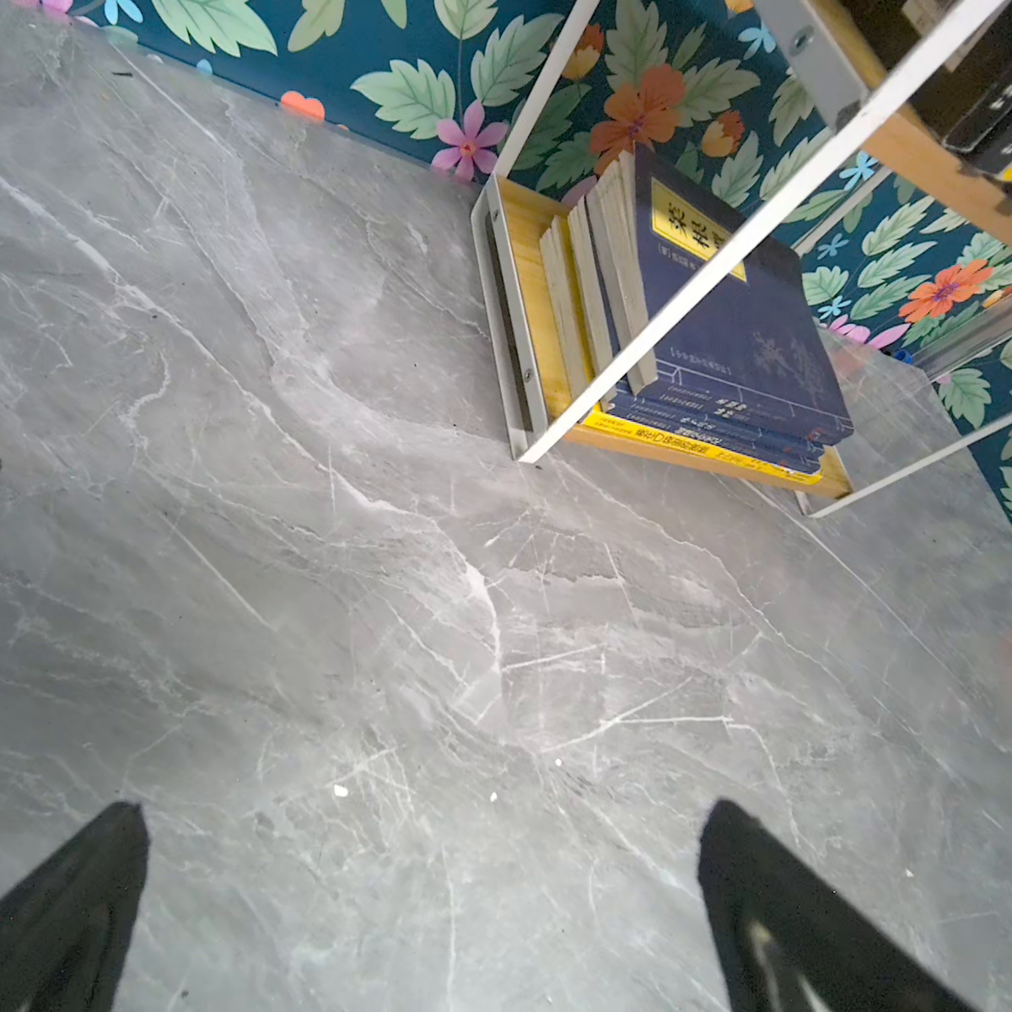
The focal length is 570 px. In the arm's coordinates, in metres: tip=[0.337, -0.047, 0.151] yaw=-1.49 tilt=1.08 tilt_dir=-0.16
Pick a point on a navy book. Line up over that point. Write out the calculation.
Navy book: pixel (743, 363)
Going straight down, the gripper lands at: (259, 873)
Offset right in the image ~ 0.223 m
Offset up in the image ~ 0.235 m
Image right, in the arm's axes = (cos(yaw), sin(yaw)) = (cos(-1.49), sin(-1.49)) = (0.081, -0.997)
Image up, in the arm's axes = (-sin(yaw), cos(yaw)) = (0.997, 0.081)
Move = offset right * image right + offset up * image up = 0.223 * (0.081, -0.997) + 0.235 * (0.997, 0.081) = (0.252, -0.203) m
Target = tip + move = (0.337, -0.047) + (0.252, -0.203) = (0.589, -0.250) m
Length of the move = sqrt(0.252**2 + (-0.203)**2) = 0.324 m
Lined up to begin with (within 0.02 m)? 0.324 >= 0.02, so no
